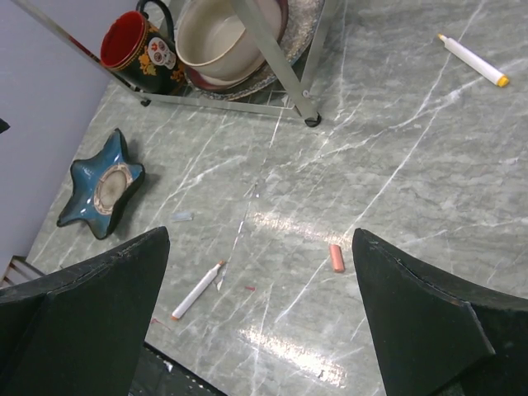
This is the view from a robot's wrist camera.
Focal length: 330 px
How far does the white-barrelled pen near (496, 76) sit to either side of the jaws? For the white-barrelled pen near (496, 76): 26 cm right.
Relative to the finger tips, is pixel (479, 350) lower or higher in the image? Pixel (479, 350) is lower in the image.
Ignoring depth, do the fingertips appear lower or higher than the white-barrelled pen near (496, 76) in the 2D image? The fingertips are lower in the 2D image.
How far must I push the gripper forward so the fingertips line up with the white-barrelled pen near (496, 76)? 26 cm.
